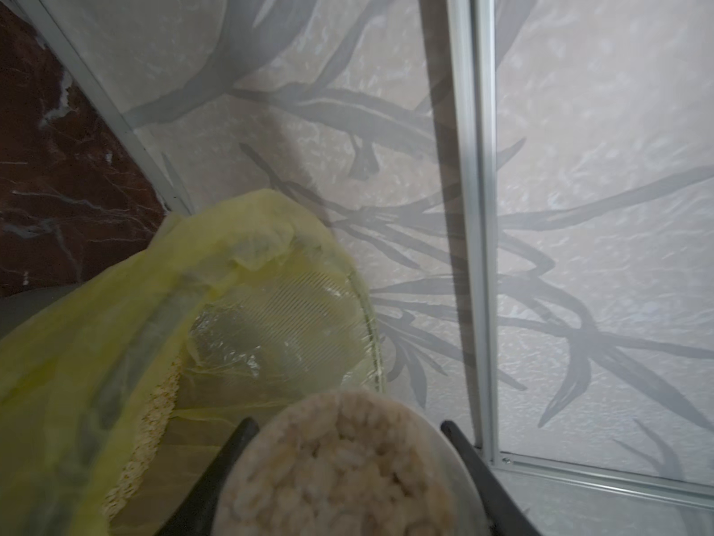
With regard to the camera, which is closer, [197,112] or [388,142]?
[388,142]

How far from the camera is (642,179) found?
275 millimetres

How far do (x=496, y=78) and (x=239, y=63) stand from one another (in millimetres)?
242

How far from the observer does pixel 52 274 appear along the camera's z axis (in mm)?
287

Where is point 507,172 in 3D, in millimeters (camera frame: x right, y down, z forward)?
(151, -90, 302)

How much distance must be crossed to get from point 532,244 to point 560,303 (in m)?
0.10

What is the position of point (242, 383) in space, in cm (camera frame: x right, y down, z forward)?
(-12.7, 12.0, 33.3)

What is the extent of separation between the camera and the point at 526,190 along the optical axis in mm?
309

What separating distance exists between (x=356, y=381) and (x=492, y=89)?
0.26 metres

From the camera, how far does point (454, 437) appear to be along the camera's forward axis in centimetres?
8.4

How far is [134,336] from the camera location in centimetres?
8.7

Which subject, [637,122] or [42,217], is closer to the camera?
[637,122]

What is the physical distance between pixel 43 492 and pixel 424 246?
364 millimetres

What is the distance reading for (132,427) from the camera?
8.7cm

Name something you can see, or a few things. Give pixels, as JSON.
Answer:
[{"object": "slim clear jar", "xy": [338, 469]}]

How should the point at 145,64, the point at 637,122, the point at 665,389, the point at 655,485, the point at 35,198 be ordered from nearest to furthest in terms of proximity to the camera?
the point at 637,122, the point at 35,198, the point at 145,64, the point at 665,389, the point at 655,485

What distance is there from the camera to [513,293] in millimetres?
399

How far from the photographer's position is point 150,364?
92 mm
